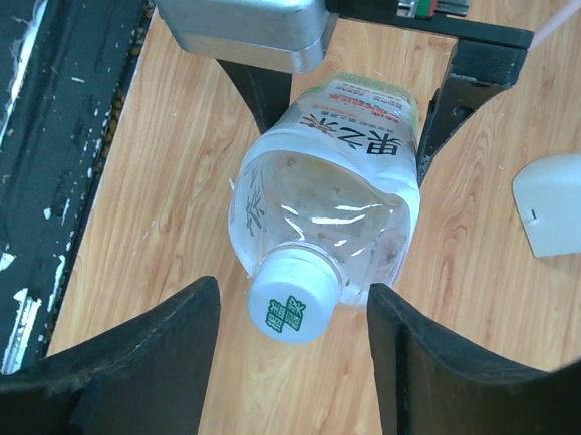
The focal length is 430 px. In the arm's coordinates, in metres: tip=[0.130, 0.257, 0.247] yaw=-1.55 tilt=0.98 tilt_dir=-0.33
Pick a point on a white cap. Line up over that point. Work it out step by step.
White cap: at (293, 296)
Going straight down, the gripper lands at: (291, 290)
Gap right in the picture ≈ 0.000 m
Gap up in the picture ≈ -0.002 m
Picture right, in the arm's axes = (cos(yaw), sin(yaw)) = (cos(-1.55), sin(-1.55)) = (0.021, -1.000)
Picture up, in the arm's axes = (-sin(yaw), cos(yaw)) = (1.000, 0.021)
Move = gap right × picture right + gap up × picture up = 0.000 × (0.021, -1.000) + (-0.002) × (1.000, 0.021) = (-0.002, 0.000) m
Goal = tip + move = (0.130, 0.257) + (-0.002, 0.000) = (0.128, 0.257) m
Length of the move = √((-0.002)² + 0.000²) = 0.002 m
Lined up before moving (within 0.02 m)? 0.002 < 0.02, so yes
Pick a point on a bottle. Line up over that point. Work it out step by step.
Bottle: at (323, 214)
Going straight down, the gripper lands at: (291, 290)
Gap right in the picture ≈ 0.025 m
Gap up in the picture ≈ 0.027 m
Picture right, in the arm's axes = (cos(yaw), sin(yaw)) = (cos(-1.55), sin(-1.55)) = (0.021, -1.000)
Picture up, in the arm's axes = (-sin(yaw), cos(yaw)) = (1.000, 0.021)
Move = gap right × picture right + gap up × picture up = 0.025 × (0.021, -1.000) + 0.027 × (1.000, 0.021) = (0.028, -0.024) m
Goal = tip + move = (0.130, 0.257) + (0.028, -0.024) = (0.158, 0.233) m
Length of the move = √(0.028² + (-0.024)²) = 0.037 m
Lined up before moving (within 0.02 m)? 0.037 ≥ 0.02, so no
